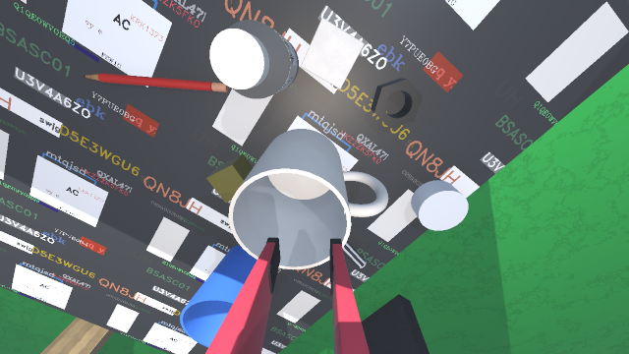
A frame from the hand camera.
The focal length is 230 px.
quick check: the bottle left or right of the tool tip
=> left
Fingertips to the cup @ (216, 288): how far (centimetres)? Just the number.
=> 15.6
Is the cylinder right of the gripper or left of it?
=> right
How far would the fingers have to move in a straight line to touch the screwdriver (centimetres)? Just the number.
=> 18.0
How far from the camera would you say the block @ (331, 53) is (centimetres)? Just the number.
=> 18.0
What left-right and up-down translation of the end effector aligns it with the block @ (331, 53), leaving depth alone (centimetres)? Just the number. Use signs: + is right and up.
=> 1.6, 11.0
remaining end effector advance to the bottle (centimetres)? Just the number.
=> 3.2
